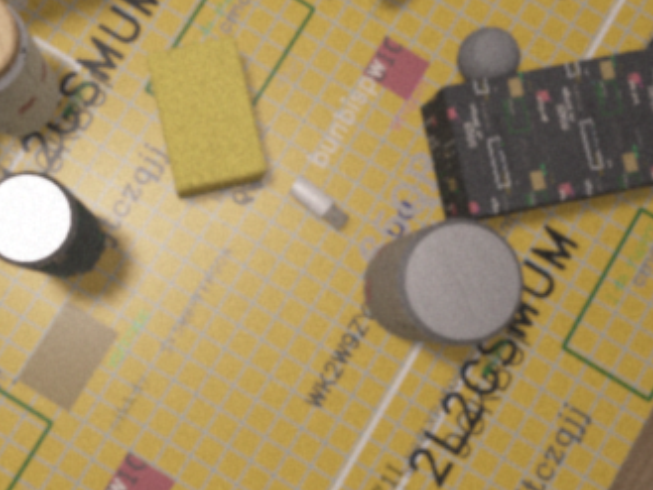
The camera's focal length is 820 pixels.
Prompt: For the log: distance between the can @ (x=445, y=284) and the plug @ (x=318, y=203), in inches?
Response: around 5.0 inches

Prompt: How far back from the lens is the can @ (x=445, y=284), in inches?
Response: around 19.0 inches

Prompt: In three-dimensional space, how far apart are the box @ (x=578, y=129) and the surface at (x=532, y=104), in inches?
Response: around 1.3 inches

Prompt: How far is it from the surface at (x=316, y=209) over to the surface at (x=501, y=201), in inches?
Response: around 4.8 inches

